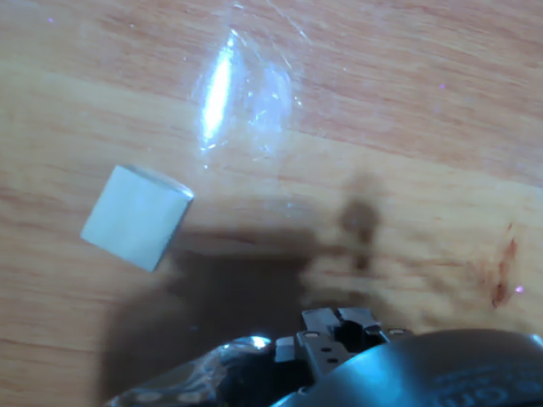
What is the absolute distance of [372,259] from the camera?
37.6cm

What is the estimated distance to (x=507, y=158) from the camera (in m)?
0.380

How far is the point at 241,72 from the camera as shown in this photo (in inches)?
13.99

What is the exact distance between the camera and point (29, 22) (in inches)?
13.29

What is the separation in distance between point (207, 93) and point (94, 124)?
3.11 inches

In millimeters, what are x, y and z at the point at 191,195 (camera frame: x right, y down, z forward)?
(-56, -6, 358)

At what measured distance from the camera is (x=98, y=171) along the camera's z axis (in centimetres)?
35.0

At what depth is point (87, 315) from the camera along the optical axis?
1.174 feet

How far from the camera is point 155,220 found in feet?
1.011

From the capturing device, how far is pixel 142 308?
36.1 centimetres

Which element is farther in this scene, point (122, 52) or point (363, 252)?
point (363, 252)

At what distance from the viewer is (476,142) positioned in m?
0.377

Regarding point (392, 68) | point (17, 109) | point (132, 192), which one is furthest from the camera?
point (392, 68)

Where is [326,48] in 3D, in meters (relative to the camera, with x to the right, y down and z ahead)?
(0.038, -0.106, 0.360)

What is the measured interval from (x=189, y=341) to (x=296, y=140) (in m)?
0.161

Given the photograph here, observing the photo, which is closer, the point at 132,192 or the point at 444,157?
the point at 132,192

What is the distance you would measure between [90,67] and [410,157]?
9.01 inches

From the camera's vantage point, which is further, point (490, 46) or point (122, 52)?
point (490, 46)

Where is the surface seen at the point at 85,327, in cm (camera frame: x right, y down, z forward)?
(-13.0, 8.7, 35.8)

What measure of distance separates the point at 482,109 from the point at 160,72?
226mm

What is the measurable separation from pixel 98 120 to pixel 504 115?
28.3 cm

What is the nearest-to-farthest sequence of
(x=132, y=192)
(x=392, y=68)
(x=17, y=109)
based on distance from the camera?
1. (x=132, y=192)
2. (x=17, y=109)
3. (x=392, y=68)

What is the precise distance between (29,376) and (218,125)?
220 mm
